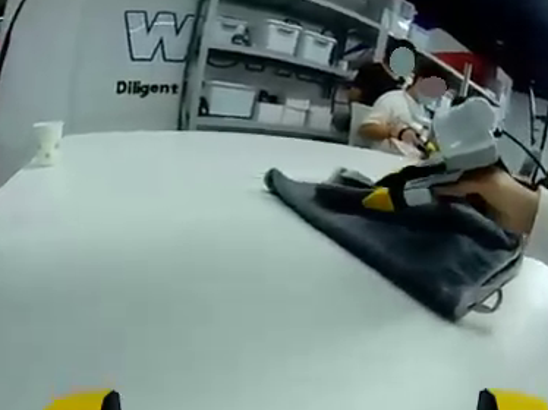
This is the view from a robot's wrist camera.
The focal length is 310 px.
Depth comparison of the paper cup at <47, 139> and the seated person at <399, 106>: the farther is the seated person.
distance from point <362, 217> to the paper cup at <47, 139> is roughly 56.9 cm
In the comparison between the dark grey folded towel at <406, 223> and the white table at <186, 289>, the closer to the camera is the white table.
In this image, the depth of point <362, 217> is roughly 38.4 cm.
